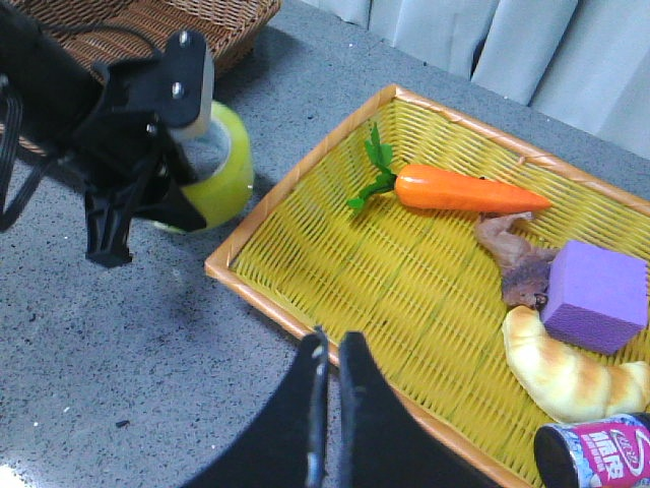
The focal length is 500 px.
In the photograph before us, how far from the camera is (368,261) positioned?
446 mm

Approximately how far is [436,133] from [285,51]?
260mm

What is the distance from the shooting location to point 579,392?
0.348m

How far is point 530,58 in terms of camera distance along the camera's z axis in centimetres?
57.4

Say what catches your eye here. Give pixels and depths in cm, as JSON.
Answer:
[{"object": "tape", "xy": [221, 173], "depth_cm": 38.7}, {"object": "can", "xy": [594, 451], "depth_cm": 31.0}, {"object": "bread roll", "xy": [569, 371], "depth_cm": 35.5}]

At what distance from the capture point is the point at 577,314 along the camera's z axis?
37.6 cm

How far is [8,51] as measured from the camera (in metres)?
0.242

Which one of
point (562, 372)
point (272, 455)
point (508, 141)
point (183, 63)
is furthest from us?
point (508, 141)

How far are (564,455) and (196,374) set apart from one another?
0.258 m

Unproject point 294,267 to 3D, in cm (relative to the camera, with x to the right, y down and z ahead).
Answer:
(-3.0, 3.0, 42.8)

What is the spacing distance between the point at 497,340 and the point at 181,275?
0.271 meters

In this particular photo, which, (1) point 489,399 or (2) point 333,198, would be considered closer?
(1) point 489,399

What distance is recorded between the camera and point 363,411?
3.13 inches

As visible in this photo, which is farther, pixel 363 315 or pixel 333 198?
pixel 333 198

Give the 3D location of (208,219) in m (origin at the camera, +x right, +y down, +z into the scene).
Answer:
(-0.096, -0.011, 0.399)

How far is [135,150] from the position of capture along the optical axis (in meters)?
0.306

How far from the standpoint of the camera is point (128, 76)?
28.9 cm

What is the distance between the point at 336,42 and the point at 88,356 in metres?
0.494
